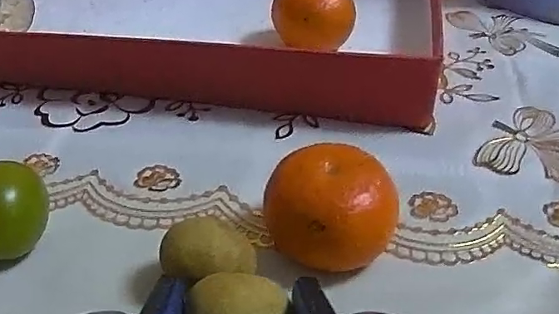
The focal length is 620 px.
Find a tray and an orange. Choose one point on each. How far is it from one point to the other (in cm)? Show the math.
Tray: pixel (140, 11), depth ≈ 39.8 cm
Orange: pixel (330, 198), depth ≈ 19.0 cm
Offset across the image ≈ 13.7 cm
Depth offset = 39.8 − 19.0 = 20.8 cm
Total distance = √(offset across the image² + depth offset²) = √(13.7² + 20.8²) = 24.9 cm
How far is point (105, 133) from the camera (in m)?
0.277
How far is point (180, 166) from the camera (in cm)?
25.5
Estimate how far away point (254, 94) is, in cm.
28.2
